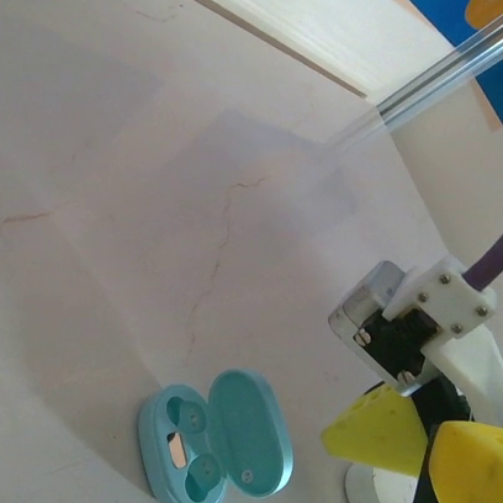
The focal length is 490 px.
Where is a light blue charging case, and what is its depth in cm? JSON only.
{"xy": [236, 435], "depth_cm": 23.1}
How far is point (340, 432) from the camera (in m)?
0.27
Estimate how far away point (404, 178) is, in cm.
70.7
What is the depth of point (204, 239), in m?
0.33
